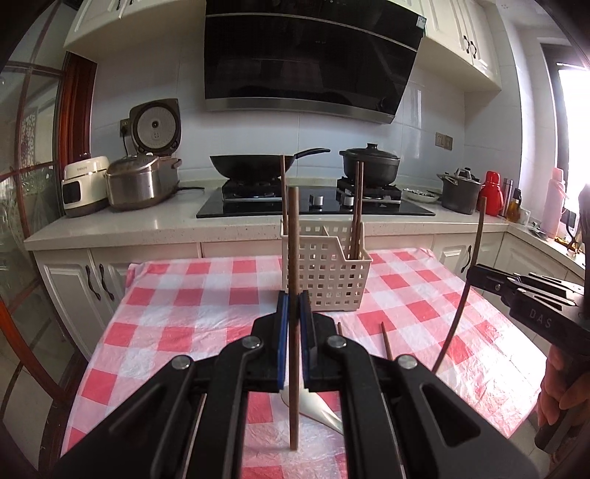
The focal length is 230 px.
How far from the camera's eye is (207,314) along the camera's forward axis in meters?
0.367

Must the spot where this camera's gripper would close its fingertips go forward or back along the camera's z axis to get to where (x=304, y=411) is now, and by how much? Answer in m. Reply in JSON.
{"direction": "forward", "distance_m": 0.081}

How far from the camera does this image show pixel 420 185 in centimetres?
125.5

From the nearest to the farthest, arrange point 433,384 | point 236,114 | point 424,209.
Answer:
point 433,384
point 424,209
point 236,114

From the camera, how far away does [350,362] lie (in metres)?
0.063

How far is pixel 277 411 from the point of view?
215 millimetres

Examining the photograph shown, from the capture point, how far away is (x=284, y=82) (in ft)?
2.538

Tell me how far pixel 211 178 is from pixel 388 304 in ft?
3.109

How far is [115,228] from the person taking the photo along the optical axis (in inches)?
19.37

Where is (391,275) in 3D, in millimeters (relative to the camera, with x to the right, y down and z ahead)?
(236, 80, 513)

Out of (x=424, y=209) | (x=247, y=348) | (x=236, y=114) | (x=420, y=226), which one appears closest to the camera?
(x=247, y=348)

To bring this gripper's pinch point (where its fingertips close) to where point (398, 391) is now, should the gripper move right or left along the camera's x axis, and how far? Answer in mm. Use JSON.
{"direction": "right", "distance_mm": 32}

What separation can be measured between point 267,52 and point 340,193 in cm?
66.6

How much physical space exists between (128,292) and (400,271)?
0.646 m

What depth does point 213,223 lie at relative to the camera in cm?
53.2

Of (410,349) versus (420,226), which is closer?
(410,349)

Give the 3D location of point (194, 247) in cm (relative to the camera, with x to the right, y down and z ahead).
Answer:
(-25.2, 1.4, 53.9)

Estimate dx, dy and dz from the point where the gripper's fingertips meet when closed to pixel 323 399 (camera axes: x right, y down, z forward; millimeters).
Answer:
(36, 158, 99)

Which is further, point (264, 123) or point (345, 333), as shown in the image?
point (264, 123)

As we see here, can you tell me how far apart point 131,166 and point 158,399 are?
0.792 metres

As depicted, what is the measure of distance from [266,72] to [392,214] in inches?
28.84

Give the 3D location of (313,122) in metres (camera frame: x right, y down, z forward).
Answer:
(0.094, -0.584, 1.002)

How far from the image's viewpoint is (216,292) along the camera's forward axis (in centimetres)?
43.0

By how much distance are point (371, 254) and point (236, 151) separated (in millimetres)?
774

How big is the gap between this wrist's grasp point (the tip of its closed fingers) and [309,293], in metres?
0.249

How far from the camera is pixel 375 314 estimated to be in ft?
1.259
